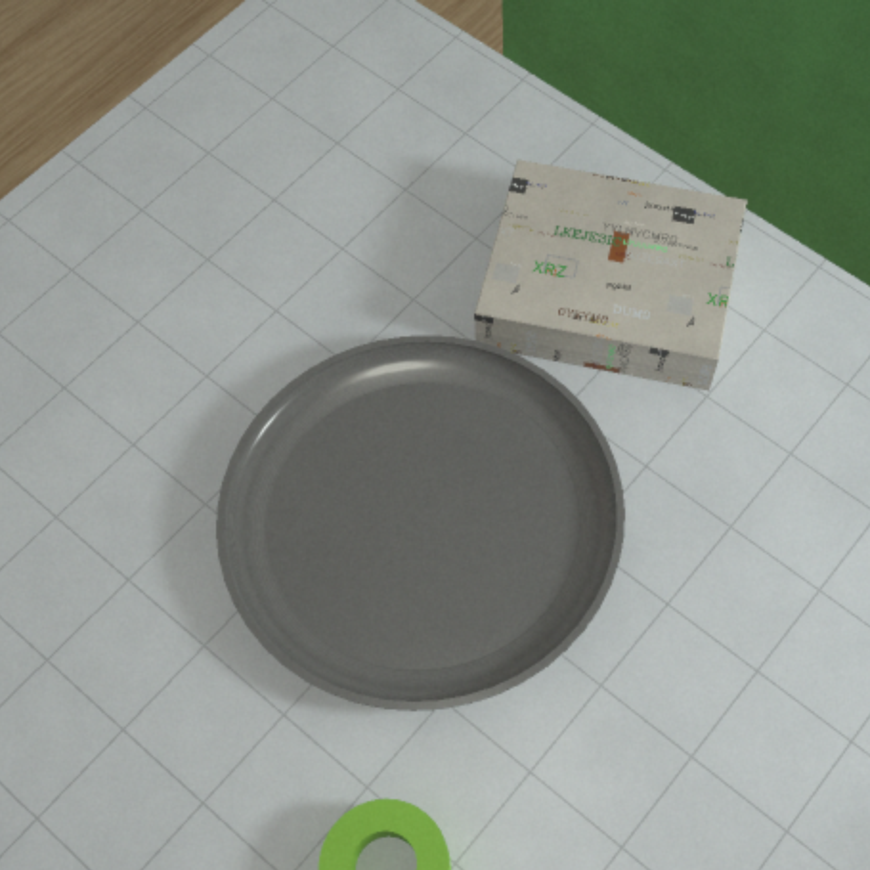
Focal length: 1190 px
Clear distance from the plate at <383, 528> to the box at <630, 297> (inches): 0.2
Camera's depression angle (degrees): 62
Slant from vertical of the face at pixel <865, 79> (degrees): 0
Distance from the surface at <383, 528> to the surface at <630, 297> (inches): 7.7
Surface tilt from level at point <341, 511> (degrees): 0
